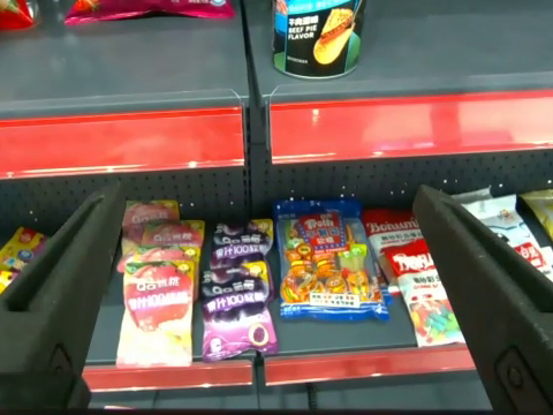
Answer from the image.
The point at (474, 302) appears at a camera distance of 98 mm.
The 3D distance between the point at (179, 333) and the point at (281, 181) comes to 321 mm.
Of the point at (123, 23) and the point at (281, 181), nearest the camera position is the point at (123, 23).
